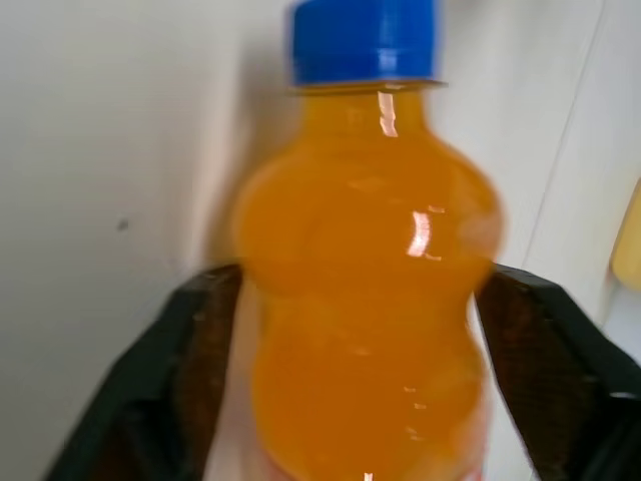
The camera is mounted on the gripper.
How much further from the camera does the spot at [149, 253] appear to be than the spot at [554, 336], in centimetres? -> Roughly 2.3 cm farther from the camera.
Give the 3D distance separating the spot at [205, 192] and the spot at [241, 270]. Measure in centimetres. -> It comes to 2.1 cm.
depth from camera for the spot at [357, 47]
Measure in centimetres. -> The camera is 6.8 cm from the spot at [357, 47].
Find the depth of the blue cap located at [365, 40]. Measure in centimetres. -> Roughly 6.8 cm from the viewpoint.
